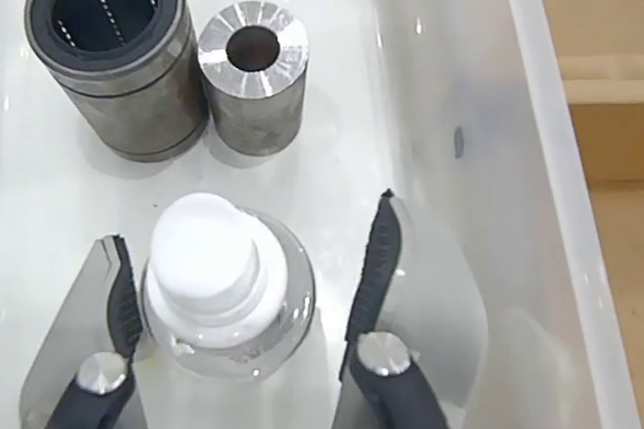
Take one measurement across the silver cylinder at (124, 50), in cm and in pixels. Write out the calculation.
Physical size ≈ 4.7 cm
Edges: (67, 94), (186, 4)
Apparent size = √((186 − 67)² + (94 − 4)²) = 149 px
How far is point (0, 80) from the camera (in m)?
0.237
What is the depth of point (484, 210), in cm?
15.0
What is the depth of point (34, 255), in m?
0.220
